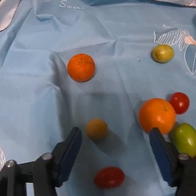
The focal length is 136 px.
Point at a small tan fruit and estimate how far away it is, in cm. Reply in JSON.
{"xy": [96, 128], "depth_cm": 14.7}
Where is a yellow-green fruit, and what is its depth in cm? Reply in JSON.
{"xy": [163, 53], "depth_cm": 22.8}
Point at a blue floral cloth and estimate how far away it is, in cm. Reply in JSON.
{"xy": [29, 83], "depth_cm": 16.0}
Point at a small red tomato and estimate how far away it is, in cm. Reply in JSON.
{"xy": [109, 177], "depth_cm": 11.7}
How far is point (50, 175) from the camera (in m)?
0.061
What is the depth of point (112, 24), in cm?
29.3
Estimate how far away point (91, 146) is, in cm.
15.2
